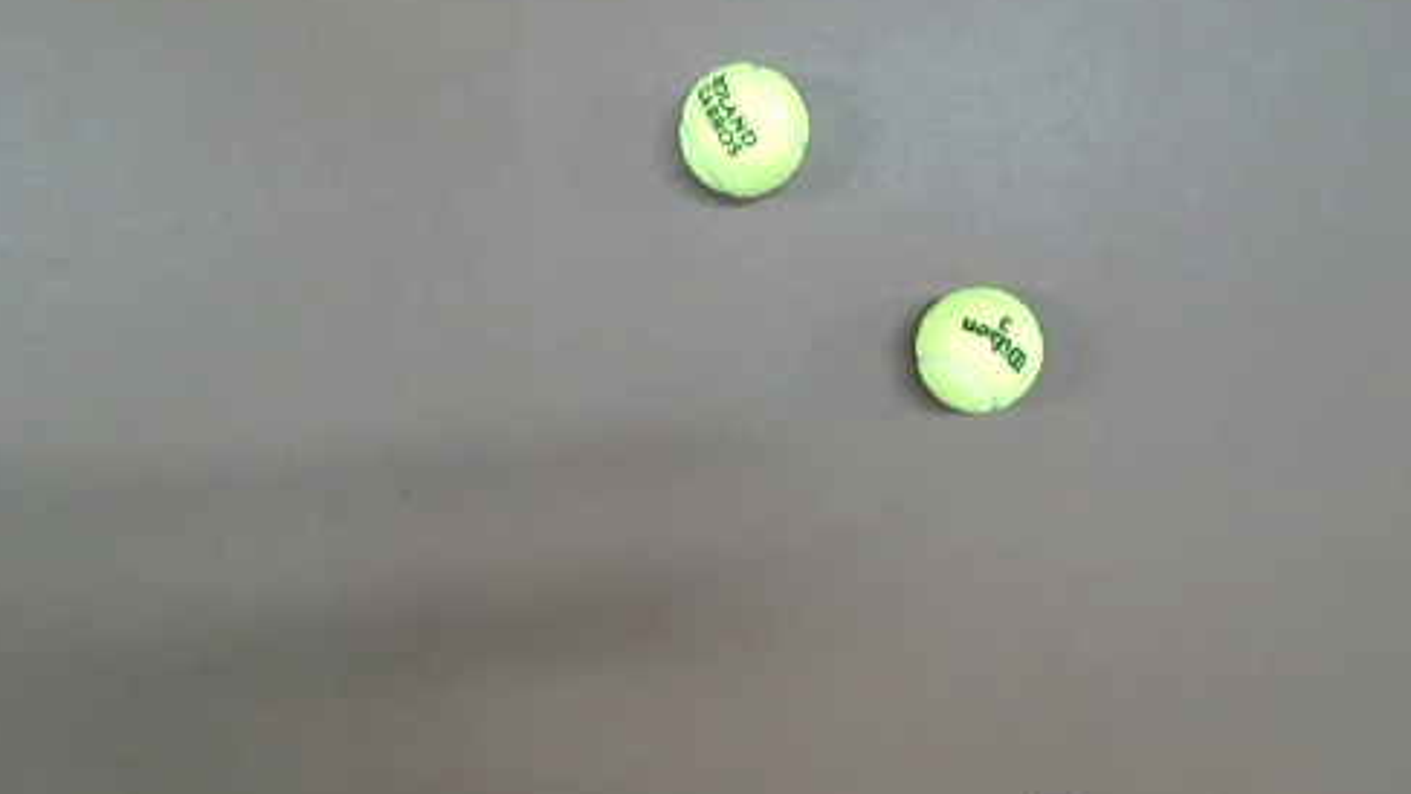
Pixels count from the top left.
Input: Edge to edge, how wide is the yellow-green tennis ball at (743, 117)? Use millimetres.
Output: 65
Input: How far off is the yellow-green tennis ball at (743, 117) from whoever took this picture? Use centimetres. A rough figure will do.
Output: 57
